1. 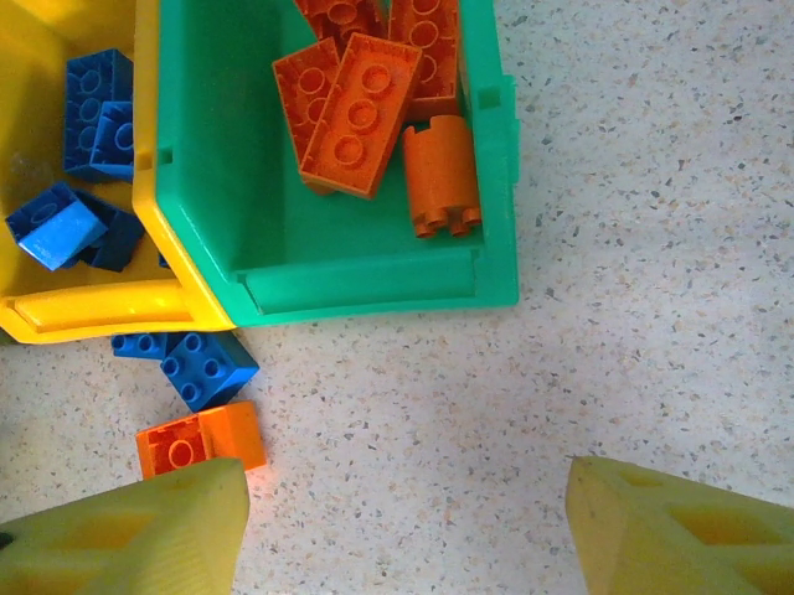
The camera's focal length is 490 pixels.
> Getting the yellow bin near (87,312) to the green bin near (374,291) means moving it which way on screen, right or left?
right
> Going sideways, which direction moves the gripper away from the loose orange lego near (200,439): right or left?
right
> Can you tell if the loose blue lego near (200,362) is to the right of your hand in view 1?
no
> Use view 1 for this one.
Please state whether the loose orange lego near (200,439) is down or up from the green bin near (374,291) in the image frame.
down
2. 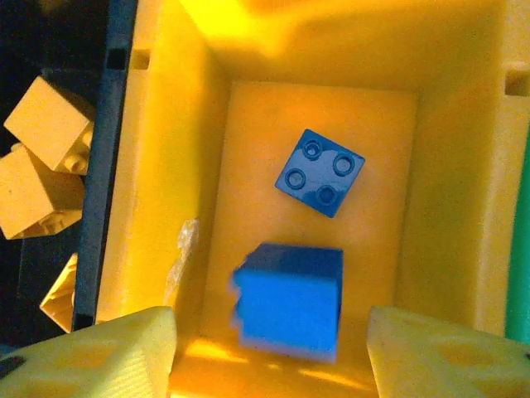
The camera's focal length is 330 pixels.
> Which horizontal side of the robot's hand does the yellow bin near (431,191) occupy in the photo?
right
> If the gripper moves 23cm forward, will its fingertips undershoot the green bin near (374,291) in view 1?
no
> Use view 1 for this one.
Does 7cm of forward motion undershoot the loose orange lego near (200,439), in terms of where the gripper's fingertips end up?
yes
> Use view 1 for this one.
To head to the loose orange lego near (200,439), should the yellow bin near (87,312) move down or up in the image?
down
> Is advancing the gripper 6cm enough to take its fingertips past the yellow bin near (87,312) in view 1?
no
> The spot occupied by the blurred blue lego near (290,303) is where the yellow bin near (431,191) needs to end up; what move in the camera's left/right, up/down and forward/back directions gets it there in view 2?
5.7cm to the left, 4.3cm down and 0.6cm back
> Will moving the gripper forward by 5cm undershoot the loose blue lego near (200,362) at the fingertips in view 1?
yes
